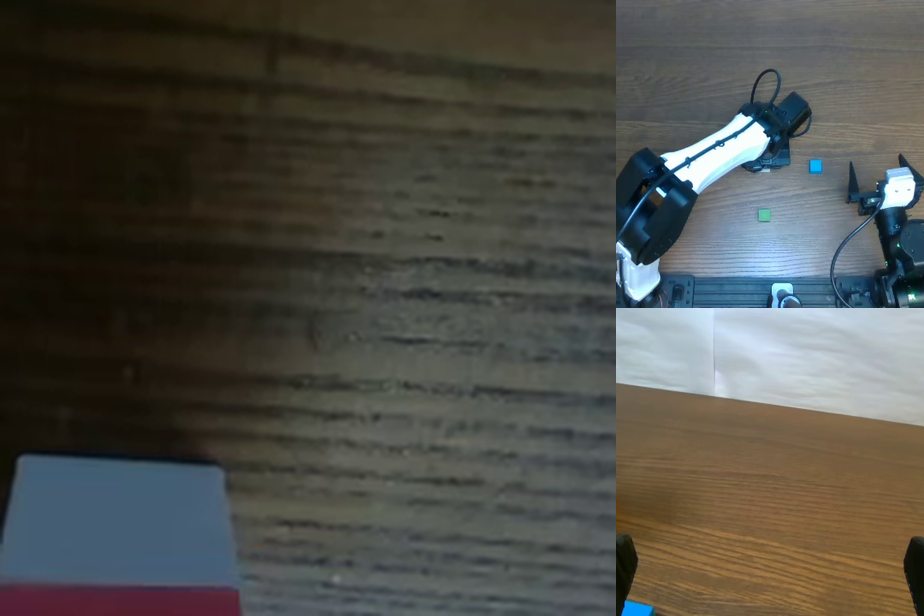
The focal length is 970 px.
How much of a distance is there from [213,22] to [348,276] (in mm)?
33

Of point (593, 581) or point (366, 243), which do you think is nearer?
point (366, 243)

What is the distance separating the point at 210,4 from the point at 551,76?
3.8 centimetres

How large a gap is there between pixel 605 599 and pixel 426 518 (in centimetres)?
2.8

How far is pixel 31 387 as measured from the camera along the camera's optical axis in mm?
115

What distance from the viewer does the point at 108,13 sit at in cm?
10.3

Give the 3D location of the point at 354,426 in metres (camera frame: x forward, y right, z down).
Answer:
(0.124, 0.005, 0.015)

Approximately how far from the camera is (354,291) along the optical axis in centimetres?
11.8

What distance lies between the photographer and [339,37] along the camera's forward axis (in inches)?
4.26

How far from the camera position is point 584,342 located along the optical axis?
0.126 m

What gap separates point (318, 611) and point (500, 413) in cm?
3.6

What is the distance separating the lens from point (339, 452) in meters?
0.125

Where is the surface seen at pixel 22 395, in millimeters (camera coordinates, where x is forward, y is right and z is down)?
(115, -35, 11)

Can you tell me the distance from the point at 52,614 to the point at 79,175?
48 millimetres

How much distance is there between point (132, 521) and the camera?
0.353 ft

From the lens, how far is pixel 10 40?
0.333ft

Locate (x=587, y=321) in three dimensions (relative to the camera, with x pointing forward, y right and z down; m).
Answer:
(0.125, 0.032, 0.002)

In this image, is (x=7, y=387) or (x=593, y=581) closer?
(x=7, y=387)

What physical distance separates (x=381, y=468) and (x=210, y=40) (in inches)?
2.24

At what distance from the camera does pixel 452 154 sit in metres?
0.115
